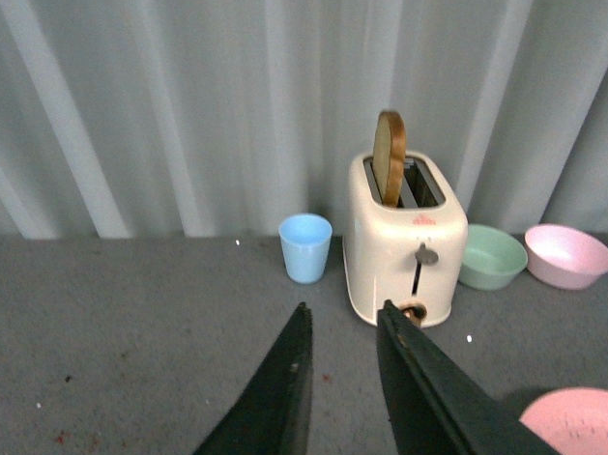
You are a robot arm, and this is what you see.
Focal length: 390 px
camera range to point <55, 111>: 55.1 cm.
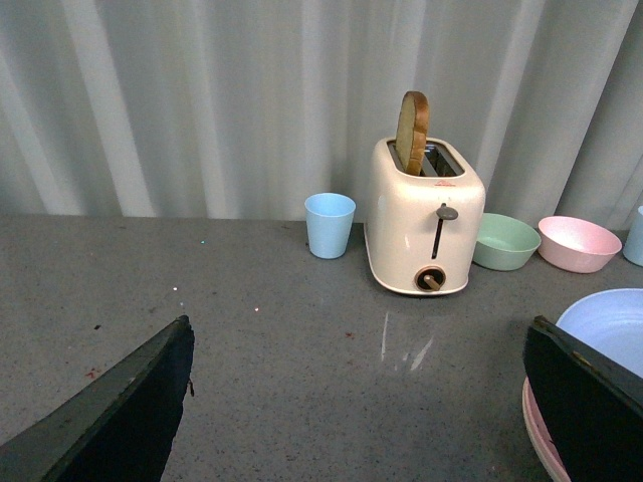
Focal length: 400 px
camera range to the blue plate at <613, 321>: 40.9 cm.
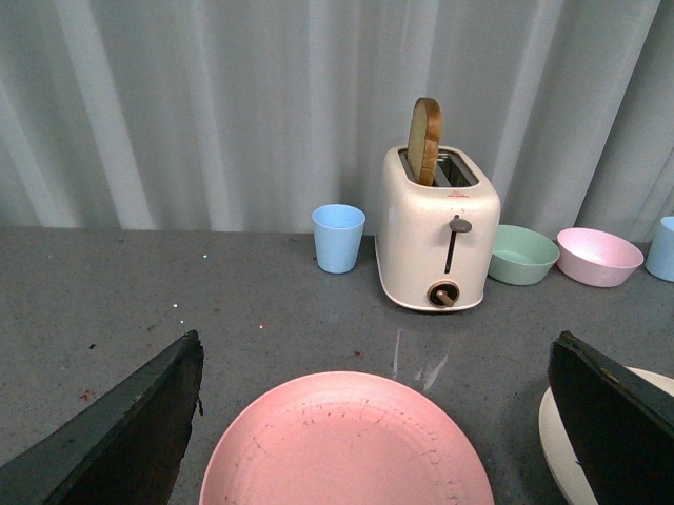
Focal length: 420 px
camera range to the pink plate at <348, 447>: 38.5 cm.
